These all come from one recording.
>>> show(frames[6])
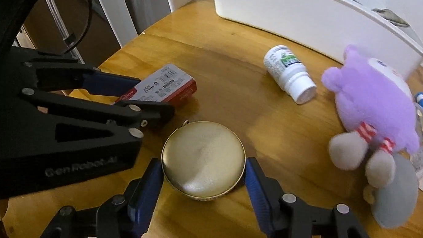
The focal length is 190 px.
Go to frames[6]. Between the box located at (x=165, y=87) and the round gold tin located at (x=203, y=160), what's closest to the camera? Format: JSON {"value": "round gold tin"}
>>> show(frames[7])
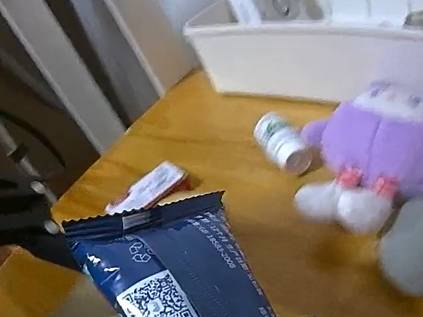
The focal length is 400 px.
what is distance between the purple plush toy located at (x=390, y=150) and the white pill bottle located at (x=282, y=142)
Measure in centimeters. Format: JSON {"value_cm": 9.8}
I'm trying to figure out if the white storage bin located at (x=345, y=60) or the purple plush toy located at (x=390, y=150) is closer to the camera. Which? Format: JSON {"value": "purple plush toy"}
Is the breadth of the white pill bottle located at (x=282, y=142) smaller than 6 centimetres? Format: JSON {"value": true}
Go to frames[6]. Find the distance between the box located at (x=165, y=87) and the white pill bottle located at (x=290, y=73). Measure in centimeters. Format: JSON {"value_cm": 10.9}
